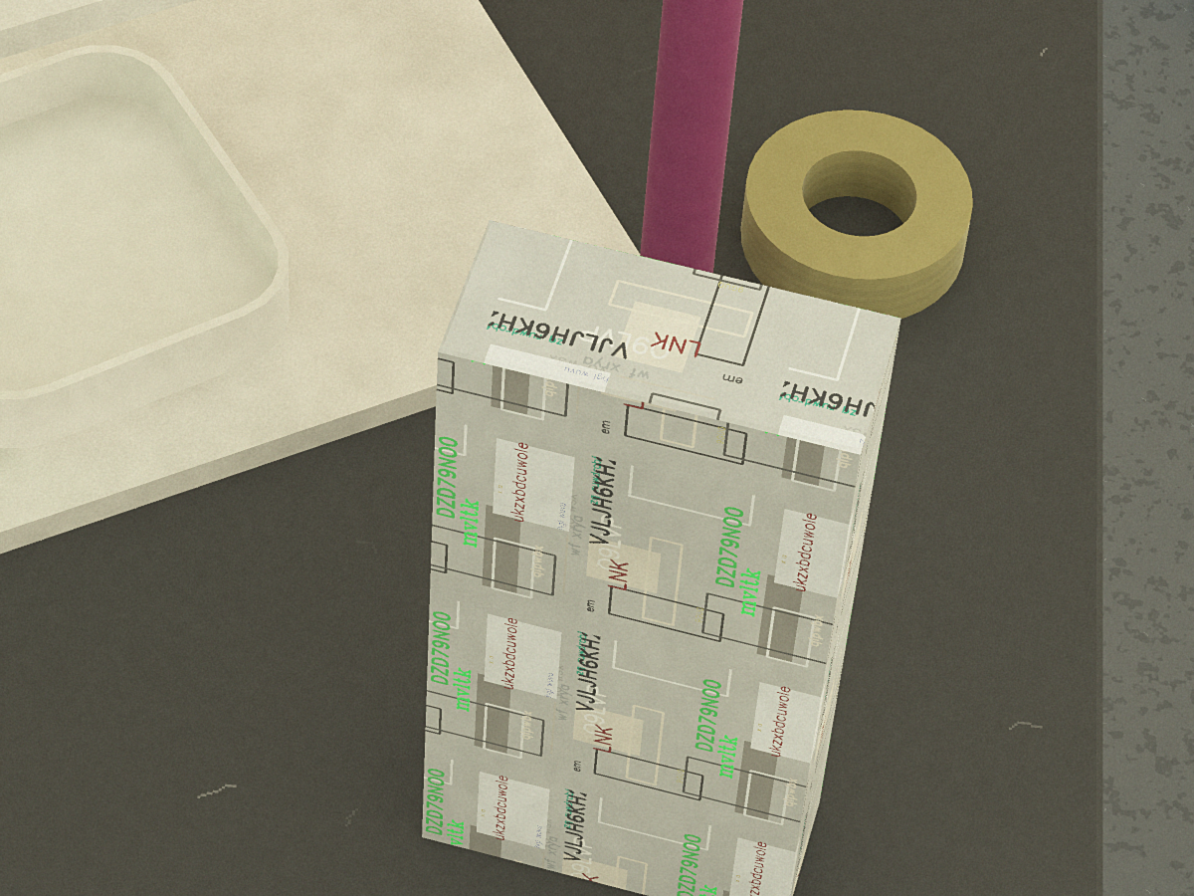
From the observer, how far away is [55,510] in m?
1.067

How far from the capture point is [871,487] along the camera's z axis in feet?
3.038

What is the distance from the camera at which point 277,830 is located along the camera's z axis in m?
1.019

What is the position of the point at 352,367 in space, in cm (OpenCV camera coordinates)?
(-6.6, -2.2, 110.2)

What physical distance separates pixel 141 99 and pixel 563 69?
0.406 feet

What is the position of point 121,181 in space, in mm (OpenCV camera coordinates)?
(-132, -74, 1135)

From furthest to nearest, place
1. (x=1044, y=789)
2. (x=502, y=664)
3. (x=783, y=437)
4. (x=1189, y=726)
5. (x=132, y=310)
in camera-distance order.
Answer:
(x=1189, y=726), (x=132, y=310), (x=1044, y=789), (x=502, y=664), (x=783, y=437)

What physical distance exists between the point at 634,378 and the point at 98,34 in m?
0.355

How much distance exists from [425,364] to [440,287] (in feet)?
0.092

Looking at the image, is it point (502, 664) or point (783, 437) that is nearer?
point (783, 437)

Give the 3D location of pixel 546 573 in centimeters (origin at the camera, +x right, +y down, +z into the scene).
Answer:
(-1.1, 2.8, 92.2)

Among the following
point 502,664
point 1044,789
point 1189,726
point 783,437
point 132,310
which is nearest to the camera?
point 783,437

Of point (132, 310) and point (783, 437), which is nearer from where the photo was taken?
point (783, 437)

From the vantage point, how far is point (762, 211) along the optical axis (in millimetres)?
1131

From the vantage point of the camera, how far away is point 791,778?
3.141ft

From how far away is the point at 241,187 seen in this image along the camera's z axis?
1.113m

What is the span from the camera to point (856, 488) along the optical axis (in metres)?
0.874

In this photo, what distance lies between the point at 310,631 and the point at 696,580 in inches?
7.00

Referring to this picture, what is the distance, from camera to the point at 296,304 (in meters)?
1.115

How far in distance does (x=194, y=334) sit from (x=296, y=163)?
8.6 cm

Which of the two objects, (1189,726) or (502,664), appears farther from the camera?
(1189,726)

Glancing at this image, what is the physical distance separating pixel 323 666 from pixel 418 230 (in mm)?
144

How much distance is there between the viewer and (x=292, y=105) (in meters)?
1.161
